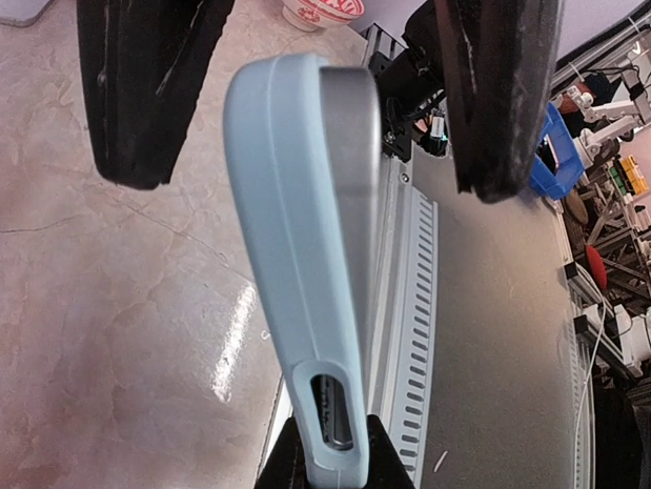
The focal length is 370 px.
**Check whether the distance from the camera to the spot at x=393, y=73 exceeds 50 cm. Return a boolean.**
False

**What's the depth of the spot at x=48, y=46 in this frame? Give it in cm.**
About 19.6 cm.

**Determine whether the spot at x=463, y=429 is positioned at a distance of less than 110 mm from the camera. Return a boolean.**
False

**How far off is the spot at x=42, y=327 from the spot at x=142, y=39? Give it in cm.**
About 16.3 cm.

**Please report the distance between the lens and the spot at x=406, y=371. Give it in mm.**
About 267 mm.

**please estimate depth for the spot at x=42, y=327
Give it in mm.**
About 143 mm.

